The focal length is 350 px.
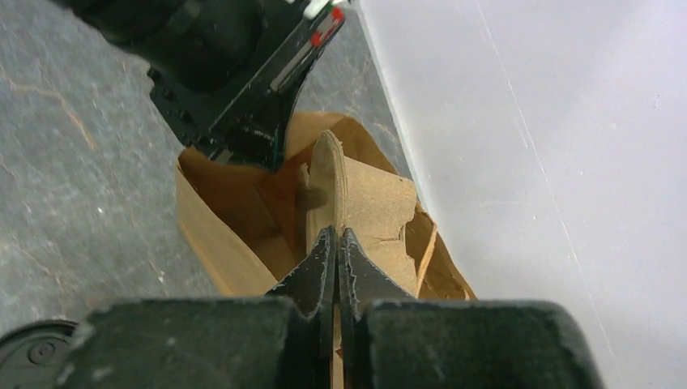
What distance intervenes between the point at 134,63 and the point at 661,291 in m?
0.79

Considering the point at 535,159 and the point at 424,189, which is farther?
the point at 424,189

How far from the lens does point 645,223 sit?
1.525ft

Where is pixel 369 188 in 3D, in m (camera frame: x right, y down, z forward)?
(0.013, -0.003, 0.158)

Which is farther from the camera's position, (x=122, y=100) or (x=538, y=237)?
(x=538, y=237)

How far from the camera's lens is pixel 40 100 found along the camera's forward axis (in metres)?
0.42

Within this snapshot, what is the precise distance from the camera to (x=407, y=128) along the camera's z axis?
0.75 meters

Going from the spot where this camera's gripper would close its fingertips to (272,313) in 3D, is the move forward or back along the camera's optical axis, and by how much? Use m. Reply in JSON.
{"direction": "back", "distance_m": 0.116}

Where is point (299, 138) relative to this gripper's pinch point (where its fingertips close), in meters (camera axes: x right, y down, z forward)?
(-0.029, -0.058, 0.103)

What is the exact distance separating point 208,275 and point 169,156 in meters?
0.17

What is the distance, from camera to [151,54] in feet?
0.45

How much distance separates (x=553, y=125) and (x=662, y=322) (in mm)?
305

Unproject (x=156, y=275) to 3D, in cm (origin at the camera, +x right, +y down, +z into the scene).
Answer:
(-23.1, 9.9, 43.5)

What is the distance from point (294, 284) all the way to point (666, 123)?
1.827 ft

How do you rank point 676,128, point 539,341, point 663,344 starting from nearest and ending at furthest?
point 539,341 < point 676,128 < point 663,344

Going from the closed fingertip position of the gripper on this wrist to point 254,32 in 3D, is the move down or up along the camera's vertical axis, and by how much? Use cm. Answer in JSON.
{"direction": "up", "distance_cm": 8.9}

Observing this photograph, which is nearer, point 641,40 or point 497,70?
point 641,40

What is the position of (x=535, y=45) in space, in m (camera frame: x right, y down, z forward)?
(0.299, -0.232, 0.537)

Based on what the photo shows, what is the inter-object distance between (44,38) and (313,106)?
386 millimetres

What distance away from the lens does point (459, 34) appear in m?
0.63

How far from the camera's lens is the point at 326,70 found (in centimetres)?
68.5

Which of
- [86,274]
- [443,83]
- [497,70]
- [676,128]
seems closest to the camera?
[86,274]

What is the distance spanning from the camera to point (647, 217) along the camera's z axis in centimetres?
46.2

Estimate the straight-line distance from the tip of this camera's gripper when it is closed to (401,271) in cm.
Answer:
3.8

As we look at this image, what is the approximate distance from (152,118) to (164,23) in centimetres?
41.4

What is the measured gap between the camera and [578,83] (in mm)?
501

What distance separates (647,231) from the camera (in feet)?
1.52
